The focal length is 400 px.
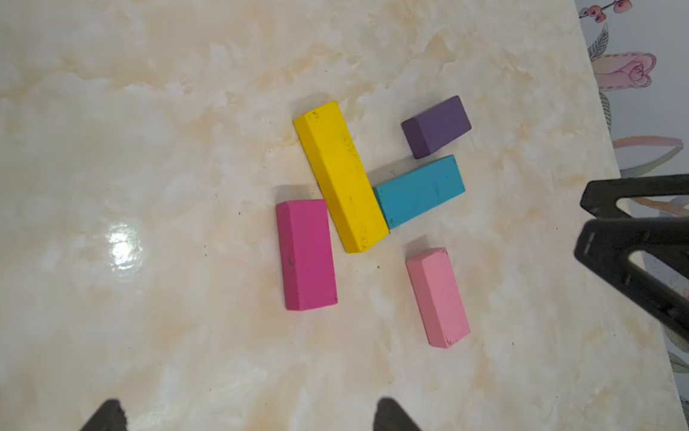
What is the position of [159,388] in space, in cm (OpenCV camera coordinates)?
(-9.2, 8.1, 18.9)

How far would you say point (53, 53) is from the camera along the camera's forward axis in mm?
171

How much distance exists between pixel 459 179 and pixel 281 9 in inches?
7.13

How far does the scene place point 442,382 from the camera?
319 millimetres

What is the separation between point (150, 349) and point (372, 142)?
202mm

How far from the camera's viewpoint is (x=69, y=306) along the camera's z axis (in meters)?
0.165

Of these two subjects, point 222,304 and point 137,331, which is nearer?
point 137,331

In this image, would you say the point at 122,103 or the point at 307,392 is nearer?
the point at 122,103

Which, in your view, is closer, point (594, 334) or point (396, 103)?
point (396, 103)

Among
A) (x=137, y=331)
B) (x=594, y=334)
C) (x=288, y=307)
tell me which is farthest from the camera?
(x=594, y=334)

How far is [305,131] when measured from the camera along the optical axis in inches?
10.17

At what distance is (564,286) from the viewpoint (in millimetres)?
447

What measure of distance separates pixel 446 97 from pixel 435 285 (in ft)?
0.521

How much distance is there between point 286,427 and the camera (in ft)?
0.762

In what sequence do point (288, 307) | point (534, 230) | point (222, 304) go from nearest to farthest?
point (222, 304) < point (288, 307) < point (534, 230)

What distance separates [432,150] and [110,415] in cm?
28.5

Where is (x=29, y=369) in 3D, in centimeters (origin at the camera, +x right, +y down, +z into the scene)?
(-13.7, 6.4, 15.3)

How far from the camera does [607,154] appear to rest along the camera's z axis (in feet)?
1.825

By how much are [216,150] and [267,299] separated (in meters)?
0.088

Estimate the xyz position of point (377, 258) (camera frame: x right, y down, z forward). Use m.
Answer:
(0.020, 0.028, 0.295)

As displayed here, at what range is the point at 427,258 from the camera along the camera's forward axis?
0.998ft

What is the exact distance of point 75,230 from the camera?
17.0cm

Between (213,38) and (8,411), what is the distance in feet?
0.686
